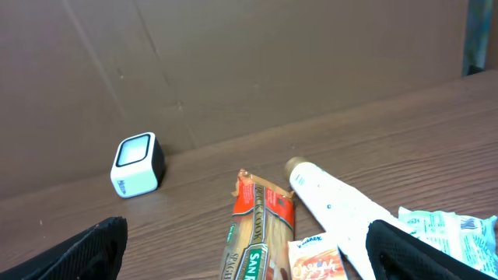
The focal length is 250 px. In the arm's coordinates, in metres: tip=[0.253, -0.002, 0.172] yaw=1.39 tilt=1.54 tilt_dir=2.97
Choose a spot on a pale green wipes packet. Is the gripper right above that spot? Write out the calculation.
Pale green wipes packet: pixel (459, 234)
Going straight down, the gripper lands: below the picture
Error right in the picture ≈ 0.164 m
Error up in the picture ≈ 0.105 m
Picture right, in the arm's axes = (cos(yaw), sin(yaw)) = (cos(1.39), sin(1.39)) = (0.180, 0.984)
Picture up, in the arm's axes = (-sin(yaw), cos(yaw)) = (-0.984, 0.180)
Move = error right × picture right + error up × picture up = 0.164 × (0.180, 0.984) + 0.105 × (-0.984, 0.180) = (-0.074, 0.180) m
New position = tip + move = (0.253, -0.002) + (-0.074, 0.180) = (0.179, 0.178) m
Length of the move = √((-0.074)² + 0.180²) = 0.195 m
Lined up (within 0.02 m)? 0.195 ≥ 0.02, so no
